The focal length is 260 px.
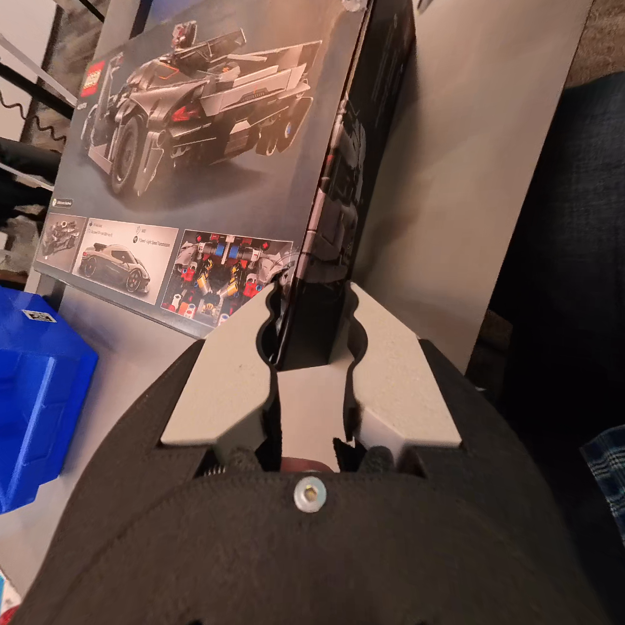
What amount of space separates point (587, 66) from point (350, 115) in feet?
3.59

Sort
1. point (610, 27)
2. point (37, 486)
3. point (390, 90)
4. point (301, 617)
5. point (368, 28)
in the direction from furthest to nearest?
point (610, 27) → point (37, 486) → point (390, 90) → point (368, 28) → point (301, 617)

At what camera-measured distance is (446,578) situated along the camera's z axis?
40 mm

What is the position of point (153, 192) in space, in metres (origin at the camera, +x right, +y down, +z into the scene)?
(-0.132, -0.100, 0.218)

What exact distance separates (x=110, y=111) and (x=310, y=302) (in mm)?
316

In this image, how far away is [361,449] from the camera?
0.18 metres

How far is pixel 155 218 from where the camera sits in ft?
0.69

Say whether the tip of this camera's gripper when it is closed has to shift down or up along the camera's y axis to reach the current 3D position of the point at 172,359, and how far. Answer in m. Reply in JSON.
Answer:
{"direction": "down", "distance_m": 0.066}

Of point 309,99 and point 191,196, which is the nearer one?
point 309,99

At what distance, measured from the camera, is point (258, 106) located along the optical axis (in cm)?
17.2

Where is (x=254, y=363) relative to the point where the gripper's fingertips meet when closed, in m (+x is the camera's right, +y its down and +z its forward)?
(-0.019, 0.032, -0.069)

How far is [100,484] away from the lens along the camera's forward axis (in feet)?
0.18

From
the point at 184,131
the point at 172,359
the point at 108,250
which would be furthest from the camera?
the point at 172,359

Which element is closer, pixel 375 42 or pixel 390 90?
pixel 375 42

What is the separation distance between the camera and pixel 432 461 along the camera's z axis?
0.190 feet

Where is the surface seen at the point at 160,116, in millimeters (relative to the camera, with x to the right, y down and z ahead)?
(-132, -170, 227)

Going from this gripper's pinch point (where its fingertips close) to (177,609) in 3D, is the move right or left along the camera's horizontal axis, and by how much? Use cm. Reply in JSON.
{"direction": "left", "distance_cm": 1.9}

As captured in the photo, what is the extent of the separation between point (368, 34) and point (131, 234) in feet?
0.72

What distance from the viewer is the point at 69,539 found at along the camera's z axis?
0.05m

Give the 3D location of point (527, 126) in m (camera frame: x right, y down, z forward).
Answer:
(0.129, -0.111, 0.157)

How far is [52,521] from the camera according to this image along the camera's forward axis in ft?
1.18

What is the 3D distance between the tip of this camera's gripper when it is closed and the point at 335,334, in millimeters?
56

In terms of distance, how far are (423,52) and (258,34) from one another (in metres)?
0.12

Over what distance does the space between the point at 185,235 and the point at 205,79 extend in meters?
0.12

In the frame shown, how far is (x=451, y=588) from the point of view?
3.9 centimetres

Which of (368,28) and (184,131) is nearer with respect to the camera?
(368,28)

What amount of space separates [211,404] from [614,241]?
0.24 meters
